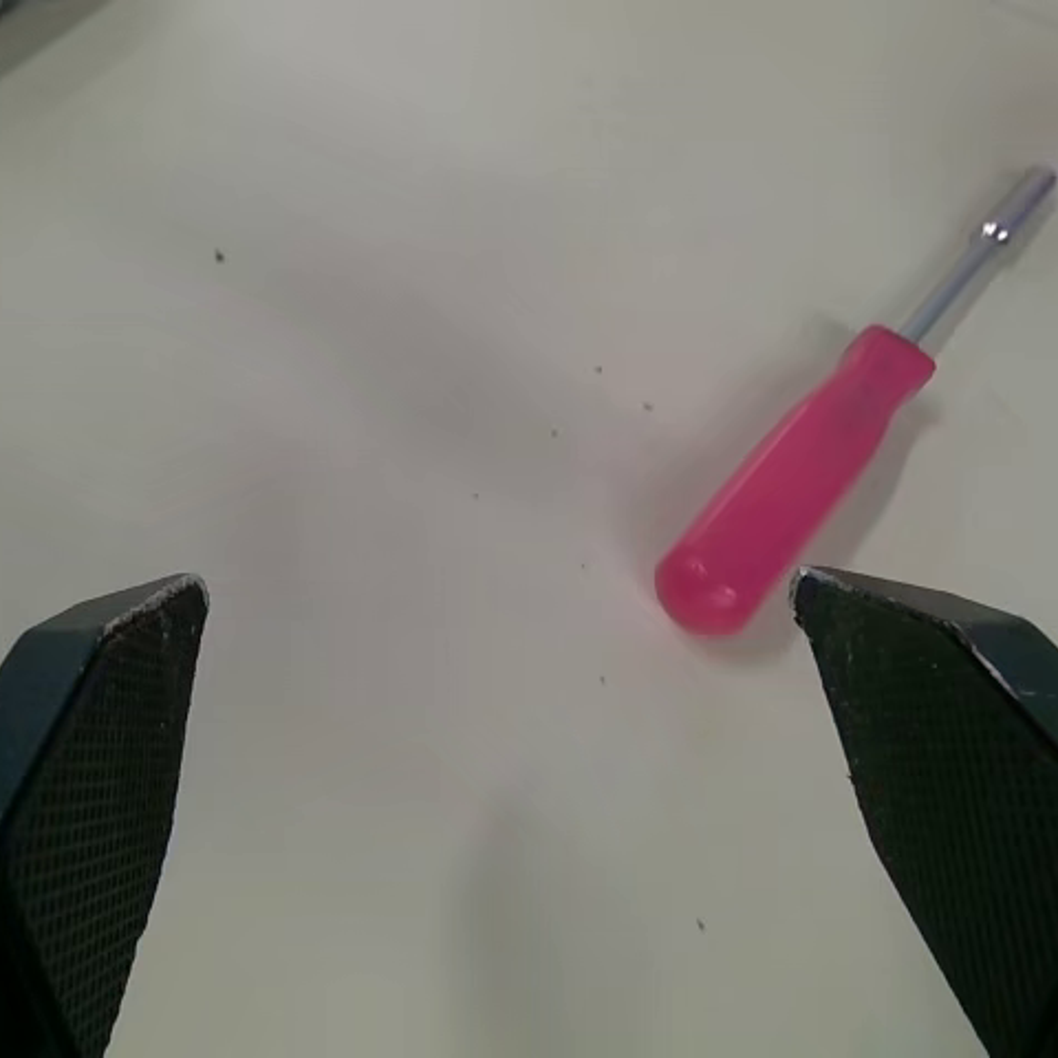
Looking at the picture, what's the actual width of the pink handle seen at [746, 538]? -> approx. 1.9 cm
